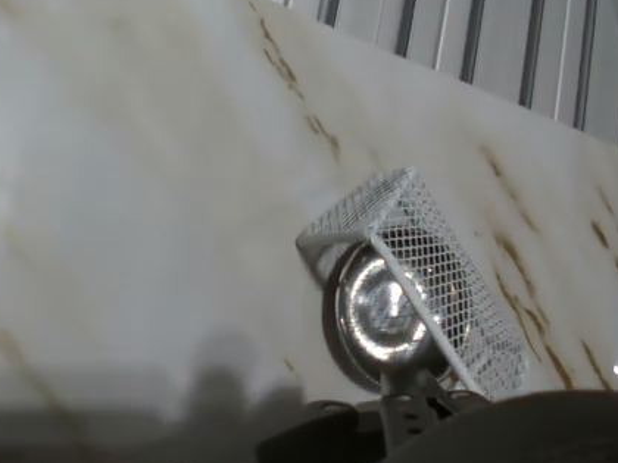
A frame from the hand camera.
camera-to-point (133, 300) distance = 26 cm.
point (43, 171) range from camera = 25 cm.
point (178, 337) depth = 27 cm.
point (604, 80) camera range = 43 cm.
depth of point (296, 337) = 30 cm.
spatial distance point (496, 184) to point (133, 300) = 21 cm.
